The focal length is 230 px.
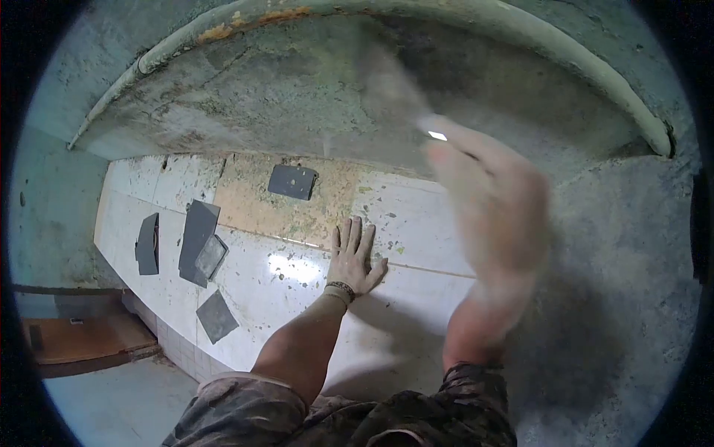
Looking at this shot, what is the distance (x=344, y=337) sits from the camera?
1.514ft

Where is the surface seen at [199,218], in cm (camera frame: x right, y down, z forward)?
(-47.1, -2.4, 56.0)

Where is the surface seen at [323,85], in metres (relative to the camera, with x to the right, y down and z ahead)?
(-0.044, -0.176, 0.245)

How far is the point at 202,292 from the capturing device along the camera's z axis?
1.740 feet

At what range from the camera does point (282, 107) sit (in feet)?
1.012

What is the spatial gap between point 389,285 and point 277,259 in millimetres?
261

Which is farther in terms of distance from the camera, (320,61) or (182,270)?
(182,270)

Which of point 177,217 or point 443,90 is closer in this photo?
point 443,90

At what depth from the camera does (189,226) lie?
566 mm

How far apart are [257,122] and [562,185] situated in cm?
56.8

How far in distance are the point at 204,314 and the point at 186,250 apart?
0.665 feet

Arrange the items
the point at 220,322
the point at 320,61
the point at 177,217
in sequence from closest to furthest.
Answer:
the point at 320,61 → the point at 220,322 → the point at 177,217

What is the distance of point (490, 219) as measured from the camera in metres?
0.112

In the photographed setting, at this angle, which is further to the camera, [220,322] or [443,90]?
[220,322]

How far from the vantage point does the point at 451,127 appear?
137 millimetres

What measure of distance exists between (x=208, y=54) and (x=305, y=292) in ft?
1.575

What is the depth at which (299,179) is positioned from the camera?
0.510 metres

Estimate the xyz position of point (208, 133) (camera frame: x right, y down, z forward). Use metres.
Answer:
(-0.367, -0.226, 0.437)

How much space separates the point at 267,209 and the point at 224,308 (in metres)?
0.299

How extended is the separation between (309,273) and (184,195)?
0.512 m

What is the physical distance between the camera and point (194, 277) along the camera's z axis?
537mm

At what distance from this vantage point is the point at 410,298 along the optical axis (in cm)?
45.2

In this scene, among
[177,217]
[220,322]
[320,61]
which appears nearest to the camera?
[320,61]
